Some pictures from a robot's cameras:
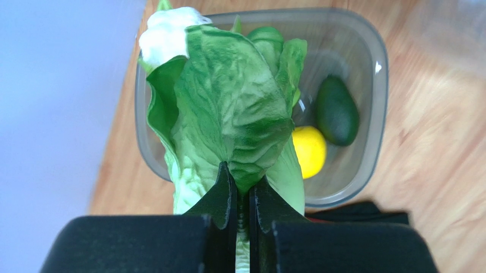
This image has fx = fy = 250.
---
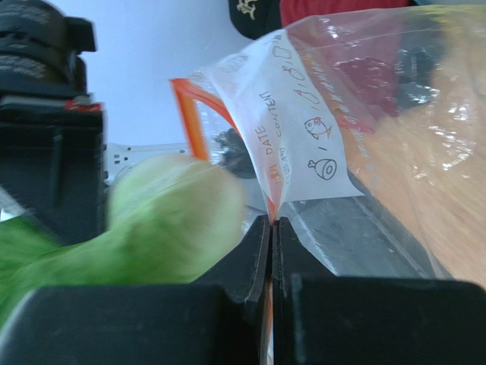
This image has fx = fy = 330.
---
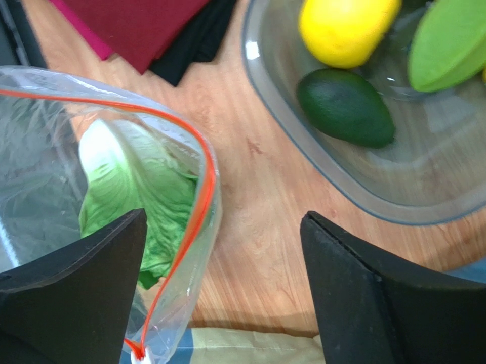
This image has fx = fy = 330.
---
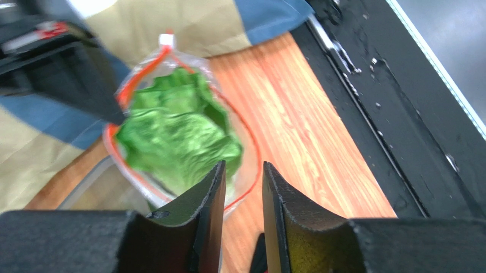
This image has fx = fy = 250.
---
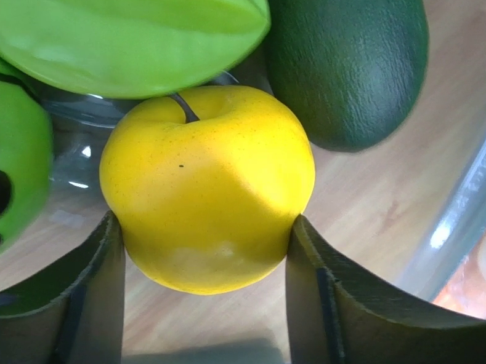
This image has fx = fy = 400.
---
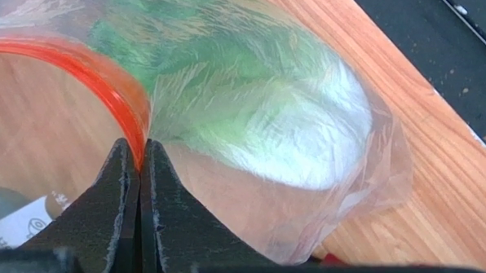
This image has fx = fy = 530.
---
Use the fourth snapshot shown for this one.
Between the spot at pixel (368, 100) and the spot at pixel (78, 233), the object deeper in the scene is the spot at pixel (368, 100).
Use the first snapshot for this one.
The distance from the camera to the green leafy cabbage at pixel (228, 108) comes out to 10 cm.
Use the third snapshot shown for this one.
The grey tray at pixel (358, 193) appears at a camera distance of 27 cm.
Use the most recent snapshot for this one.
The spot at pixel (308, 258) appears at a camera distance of 38 cm.
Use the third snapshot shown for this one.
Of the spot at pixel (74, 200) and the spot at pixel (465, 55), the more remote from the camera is the spot at pixel (74, 200).
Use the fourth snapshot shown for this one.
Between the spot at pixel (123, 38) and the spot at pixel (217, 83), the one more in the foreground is the spot at pixel (123, 38).
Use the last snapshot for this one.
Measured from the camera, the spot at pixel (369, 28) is 35 cm away.
